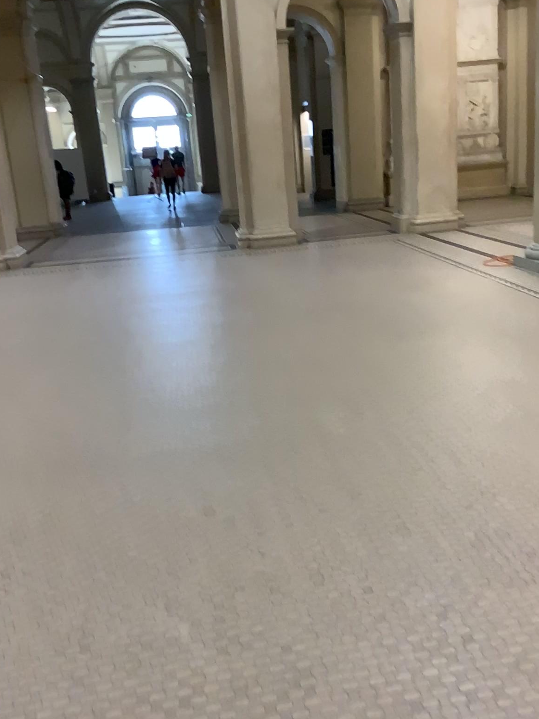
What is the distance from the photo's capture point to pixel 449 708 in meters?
2.00

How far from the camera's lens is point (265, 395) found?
4520mm

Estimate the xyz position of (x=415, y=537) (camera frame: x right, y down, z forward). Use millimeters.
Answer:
(558, 684, 2842)

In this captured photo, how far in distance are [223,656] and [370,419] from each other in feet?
6.50

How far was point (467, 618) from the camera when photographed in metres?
2.36

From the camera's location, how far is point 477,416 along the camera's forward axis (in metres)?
3.99

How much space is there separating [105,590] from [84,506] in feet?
2.30

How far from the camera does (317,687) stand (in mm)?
2115

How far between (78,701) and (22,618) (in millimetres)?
511

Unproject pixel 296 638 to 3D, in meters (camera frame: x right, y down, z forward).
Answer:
(0.09, 0.87, 2.33)

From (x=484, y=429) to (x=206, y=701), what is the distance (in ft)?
7.26

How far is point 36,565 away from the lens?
9.37ft

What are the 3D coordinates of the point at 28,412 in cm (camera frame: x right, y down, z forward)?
(-147, 33, 455)

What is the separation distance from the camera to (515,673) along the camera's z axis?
2.11 meters

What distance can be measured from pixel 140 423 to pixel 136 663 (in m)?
2.07

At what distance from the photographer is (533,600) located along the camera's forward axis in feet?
7.95

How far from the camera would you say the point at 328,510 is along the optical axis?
10.2 feet

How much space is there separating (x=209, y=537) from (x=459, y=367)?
96.3 inches
